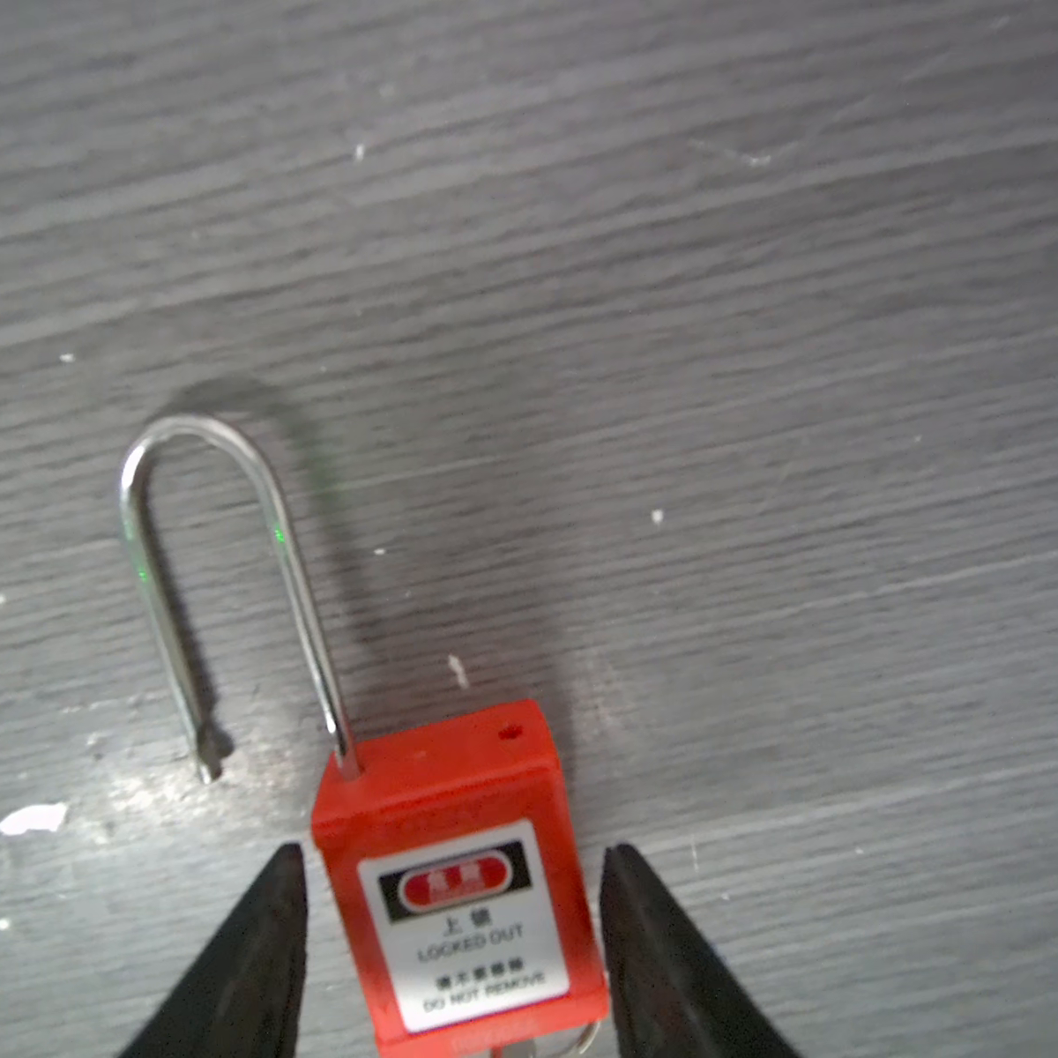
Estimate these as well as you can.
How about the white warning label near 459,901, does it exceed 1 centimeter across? yes
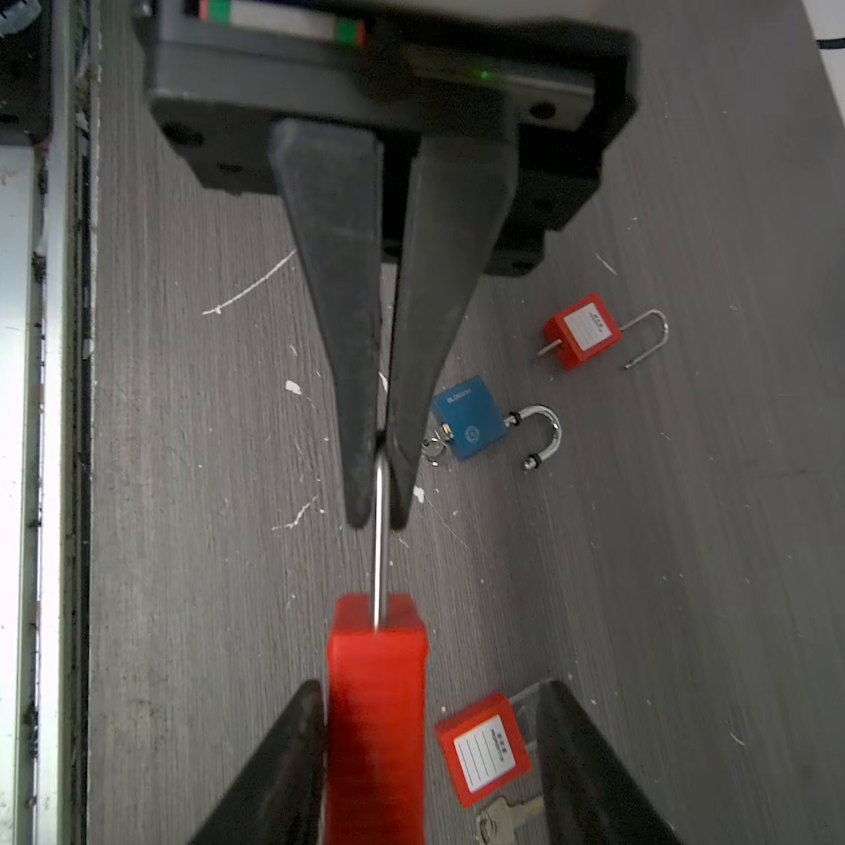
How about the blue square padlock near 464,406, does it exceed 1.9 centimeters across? yes
